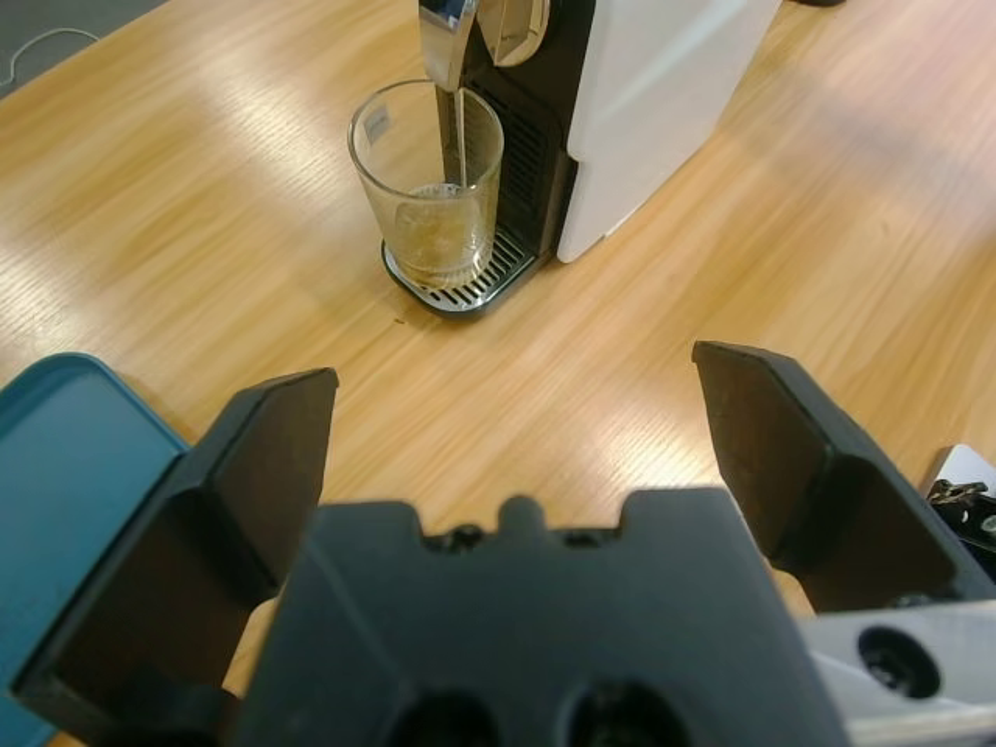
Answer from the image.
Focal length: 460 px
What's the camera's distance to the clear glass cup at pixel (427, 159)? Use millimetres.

276 millimeters

